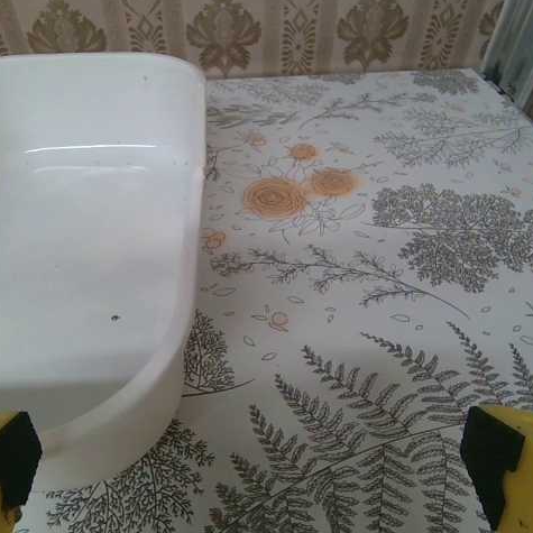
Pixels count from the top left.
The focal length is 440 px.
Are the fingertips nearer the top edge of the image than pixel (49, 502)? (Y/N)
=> Y
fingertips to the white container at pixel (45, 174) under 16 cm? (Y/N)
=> N
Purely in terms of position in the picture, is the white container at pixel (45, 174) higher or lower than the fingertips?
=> higher
